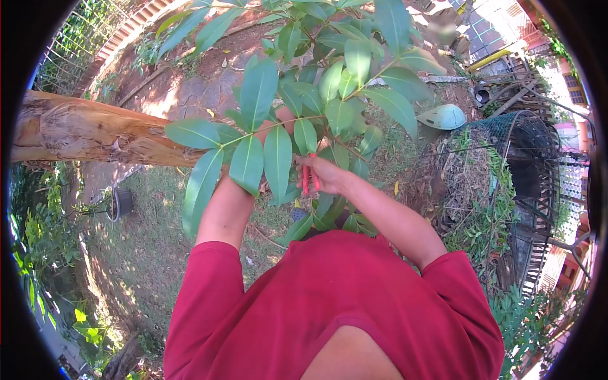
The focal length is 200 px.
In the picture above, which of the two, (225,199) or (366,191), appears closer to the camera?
(225,199)

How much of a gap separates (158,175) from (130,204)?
1.984 feet

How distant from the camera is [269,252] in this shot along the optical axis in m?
1.564

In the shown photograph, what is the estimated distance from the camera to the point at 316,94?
39.7cm

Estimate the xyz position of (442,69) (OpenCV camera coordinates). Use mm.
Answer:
(297, -276, 279)

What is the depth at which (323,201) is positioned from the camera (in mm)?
518

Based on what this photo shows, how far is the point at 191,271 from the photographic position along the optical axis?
0.702ft

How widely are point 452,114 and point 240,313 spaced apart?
1639 mm

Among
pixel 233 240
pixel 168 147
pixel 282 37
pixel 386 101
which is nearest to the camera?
pixel 386 101

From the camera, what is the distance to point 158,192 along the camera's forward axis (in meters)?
1.530

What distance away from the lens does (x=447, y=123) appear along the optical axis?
1102 millimetres

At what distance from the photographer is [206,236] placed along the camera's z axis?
0.863 ft

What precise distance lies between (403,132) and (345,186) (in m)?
1.319

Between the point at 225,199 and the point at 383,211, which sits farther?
the point at 383,211

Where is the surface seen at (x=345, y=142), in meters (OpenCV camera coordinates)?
(0.101, -0.138, 0.491)

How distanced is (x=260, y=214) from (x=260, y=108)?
126.5cm

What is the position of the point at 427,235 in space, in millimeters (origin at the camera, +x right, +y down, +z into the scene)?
(234, 78, 321)

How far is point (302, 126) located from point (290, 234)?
46.1 centimetres

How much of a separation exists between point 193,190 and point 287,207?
3.883ft

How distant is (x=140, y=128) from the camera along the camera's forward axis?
35.4 centimetres

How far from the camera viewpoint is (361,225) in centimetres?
55.6

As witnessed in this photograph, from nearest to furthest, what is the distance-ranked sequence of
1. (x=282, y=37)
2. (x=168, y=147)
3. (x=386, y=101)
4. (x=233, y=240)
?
(x=386, y=101), (x=233, y=240), (x=282, y=37), (x=168, y=147)
